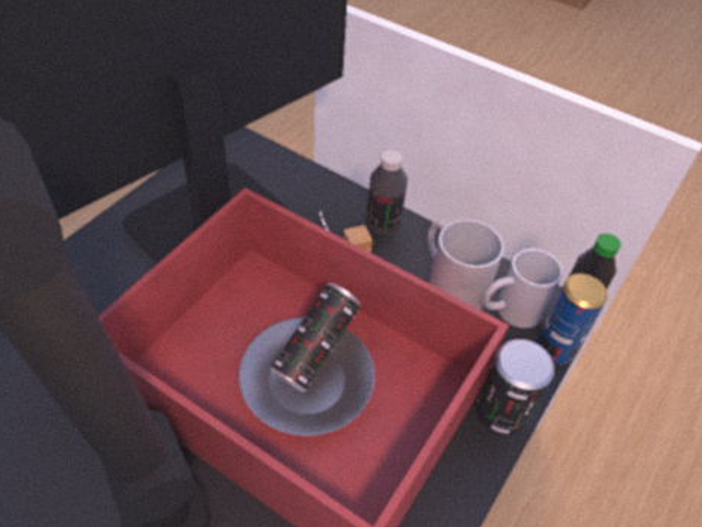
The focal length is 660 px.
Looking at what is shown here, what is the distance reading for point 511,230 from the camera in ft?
4.505

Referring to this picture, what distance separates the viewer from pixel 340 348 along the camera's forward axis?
2.904 feet

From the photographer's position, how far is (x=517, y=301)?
2.979ft

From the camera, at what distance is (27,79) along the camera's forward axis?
690 mm

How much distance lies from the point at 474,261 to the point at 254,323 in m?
0.330

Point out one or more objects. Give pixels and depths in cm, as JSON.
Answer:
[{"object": "plate", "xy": [323, 394], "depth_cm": 84.6}, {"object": "monitor", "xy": [142, 26], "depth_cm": 75.0}, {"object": "mug", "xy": [467, 249], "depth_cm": 96.1}, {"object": "can", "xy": [514, 387], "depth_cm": 74.6}]

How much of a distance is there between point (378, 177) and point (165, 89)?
32.3 centimetres

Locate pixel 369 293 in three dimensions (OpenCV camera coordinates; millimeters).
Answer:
(24, 41, 900)

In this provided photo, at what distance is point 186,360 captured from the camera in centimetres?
87.1

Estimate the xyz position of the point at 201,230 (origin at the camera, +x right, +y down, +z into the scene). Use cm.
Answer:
(-19.6, -4.4, 86.5)

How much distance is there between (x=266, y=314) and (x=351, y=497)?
0.280 metres

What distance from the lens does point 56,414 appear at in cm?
81.3

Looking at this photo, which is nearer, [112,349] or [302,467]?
[112,349]

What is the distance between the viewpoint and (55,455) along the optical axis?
2.558 ft

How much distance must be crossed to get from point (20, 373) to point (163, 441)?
14.09 inches

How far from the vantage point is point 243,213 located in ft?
3.062
